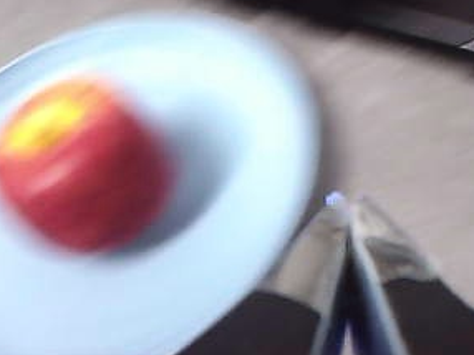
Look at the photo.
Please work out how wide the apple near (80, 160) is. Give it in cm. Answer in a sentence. Width-wise, the apple near (80, 160) comes in at 7.2 cm.
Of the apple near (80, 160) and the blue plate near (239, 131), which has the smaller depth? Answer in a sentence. Of the apple near (80, 160) and the blue plate near (239, 131), nearest the camera position is the apple.
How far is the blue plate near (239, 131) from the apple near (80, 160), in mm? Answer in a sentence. A straight line from the blue plate near (239, 131) to the apple near (80, 160) would be 95 mm long.
